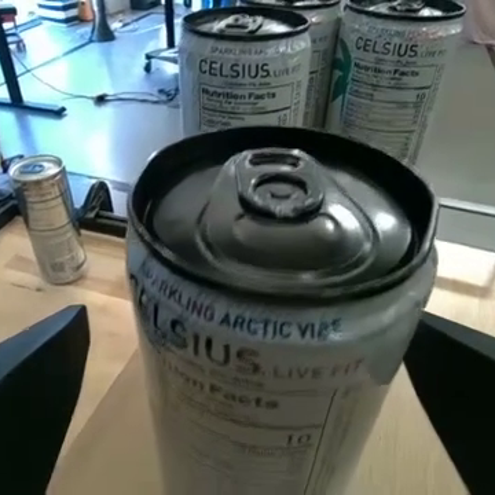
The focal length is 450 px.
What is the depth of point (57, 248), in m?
0.474
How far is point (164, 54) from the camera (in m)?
3.538
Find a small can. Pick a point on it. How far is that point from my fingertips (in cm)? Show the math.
Where the fingertips would meet: pixel (256, 323), depth ≈ 10.9 cm
Small can: pixel (37, 172), depth ≈ 43.2 cm
Ahead = object depth - fingertip depth = 43.2 - 10.9 = 32.3 cm
Right of the fingertips ≈ -18.1 cm
Down from the fingertips ≈ -9.1 cm
Total distance = √(ahead² + right² + down²) = √(32.3² + (-18.1)² + (-9.1)²) = 38.1 cm
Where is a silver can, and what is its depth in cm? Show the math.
Position in the image: (246, 46)
Edge pixels: (181, 72), (309, 68)
Span in pixels = √((309 - 181)² + (72 - 68)²) = 128 px
True span ≈ 5.2 cm
Distance = focal length × true span / span in pixels = 450 × 5.2 / 128 = 18.3 cm
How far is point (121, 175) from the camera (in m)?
2.379
